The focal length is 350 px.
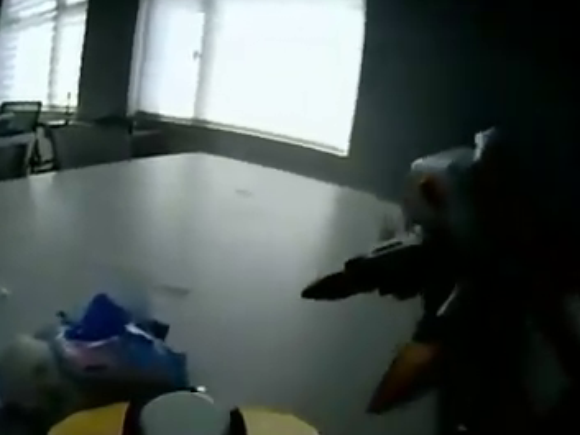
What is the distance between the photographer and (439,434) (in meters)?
0.309

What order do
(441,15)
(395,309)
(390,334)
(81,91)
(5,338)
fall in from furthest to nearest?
1. (81,91)
2. (441,15)
3. (395,309)
4. (390,334)
5. (5,338)

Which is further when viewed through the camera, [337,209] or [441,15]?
[441,15]

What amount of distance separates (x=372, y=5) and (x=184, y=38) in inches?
55.45

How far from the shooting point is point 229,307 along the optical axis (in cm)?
45.7

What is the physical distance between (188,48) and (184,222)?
2160mm

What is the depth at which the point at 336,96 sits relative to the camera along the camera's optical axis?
2122mm

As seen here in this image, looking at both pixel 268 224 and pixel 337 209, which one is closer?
pixel 268 224

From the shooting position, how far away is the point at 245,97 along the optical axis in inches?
91.53

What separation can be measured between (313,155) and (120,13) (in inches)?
79.52

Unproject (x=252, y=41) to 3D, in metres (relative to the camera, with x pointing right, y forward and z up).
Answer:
(-0.199, 2.202, 1.219)

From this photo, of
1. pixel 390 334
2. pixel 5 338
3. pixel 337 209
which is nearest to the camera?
pixel 5 338

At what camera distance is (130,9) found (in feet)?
7.615

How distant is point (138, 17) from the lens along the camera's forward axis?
7.619 feet

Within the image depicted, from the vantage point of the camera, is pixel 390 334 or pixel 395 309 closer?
pixel 390 334

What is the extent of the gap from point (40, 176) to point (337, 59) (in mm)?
1824

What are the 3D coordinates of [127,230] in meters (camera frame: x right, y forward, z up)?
(-0.311, 0.620, -0.023)

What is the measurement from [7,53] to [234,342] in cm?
472.1

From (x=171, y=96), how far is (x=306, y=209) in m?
2.028

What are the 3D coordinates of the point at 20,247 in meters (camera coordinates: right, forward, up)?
(-0.461, 0.471, -0.046)

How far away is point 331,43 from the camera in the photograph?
203.8 centimetres

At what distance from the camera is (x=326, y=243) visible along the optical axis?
2.467 ft

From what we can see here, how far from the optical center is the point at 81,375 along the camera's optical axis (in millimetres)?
205
